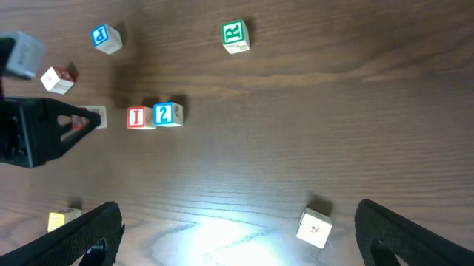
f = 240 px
is the wooden letter block at (315, 226) more right than the gripper fingers
Answer yes or no. -> Yes.
Along the gripper's pointing direction, how far is the fingertip plane from the wooden letter block at (315, 226), in centimetres? -> 12.8
Tool frame: the wooden letter block at (315, 226)'s up/down offset from the tool axis, in centimetres? -> down by 13.6
